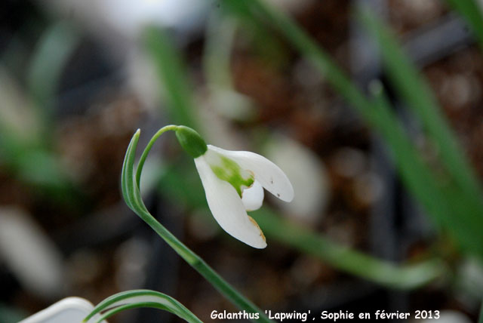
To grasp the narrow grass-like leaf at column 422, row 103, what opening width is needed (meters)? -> Roughly 0.007 m.
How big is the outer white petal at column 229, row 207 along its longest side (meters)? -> Roughly 0.020 m.
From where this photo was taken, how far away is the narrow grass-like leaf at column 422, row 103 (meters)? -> Roughly 0.225 m.
